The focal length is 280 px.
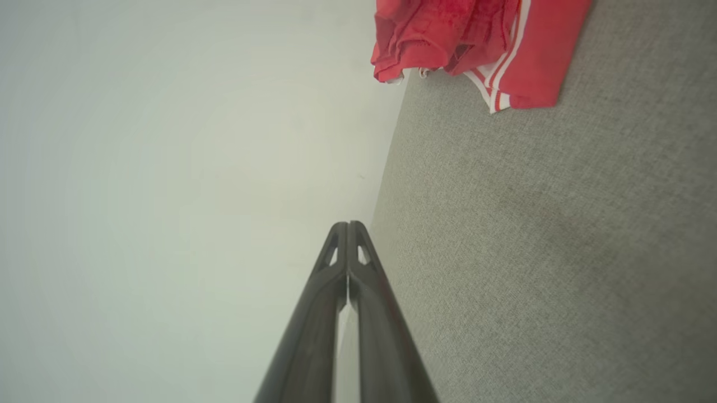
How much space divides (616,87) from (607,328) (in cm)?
10.8

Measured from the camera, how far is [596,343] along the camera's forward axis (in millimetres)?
118

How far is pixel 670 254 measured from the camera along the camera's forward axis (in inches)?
3.82

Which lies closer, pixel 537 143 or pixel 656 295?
pixel 656 295

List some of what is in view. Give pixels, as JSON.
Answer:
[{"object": "garment", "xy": [476, 44]}]

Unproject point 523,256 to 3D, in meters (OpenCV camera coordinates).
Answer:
(0.095, 0.020, 0.159)

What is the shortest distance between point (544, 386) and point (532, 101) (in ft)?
0.507

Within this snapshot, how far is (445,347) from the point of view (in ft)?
0.721

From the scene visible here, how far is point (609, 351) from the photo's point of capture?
0.113 metres

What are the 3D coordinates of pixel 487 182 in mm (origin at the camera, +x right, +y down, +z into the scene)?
(90, -29, 194)

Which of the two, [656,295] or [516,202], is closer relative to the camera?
[656,295]

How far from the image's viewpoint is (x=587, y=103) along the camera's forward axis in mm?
131

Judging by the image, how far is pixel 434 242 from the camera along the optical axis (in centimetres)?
25.6

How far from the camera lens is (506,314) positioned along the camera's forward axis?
6.55 inches

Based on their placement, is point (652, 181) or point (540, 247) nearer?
point (652, 181)

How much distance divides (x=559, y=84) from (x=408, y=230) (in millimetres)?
196

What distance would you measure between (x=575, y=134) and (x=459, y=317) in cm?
14.1

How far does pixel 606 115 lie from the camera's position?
12.3cm
